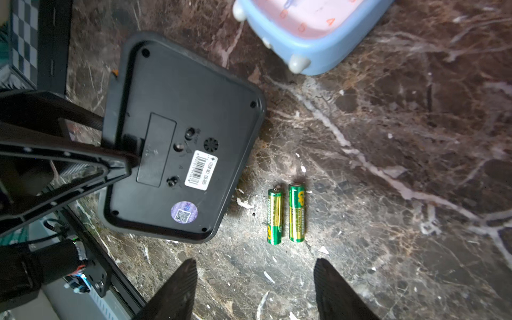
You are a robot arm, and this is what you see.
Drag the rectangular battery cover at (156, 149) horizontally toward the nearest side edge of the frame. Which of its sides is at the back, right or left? right
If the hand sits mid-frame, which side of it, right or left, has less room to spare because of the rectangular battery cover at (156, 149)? left
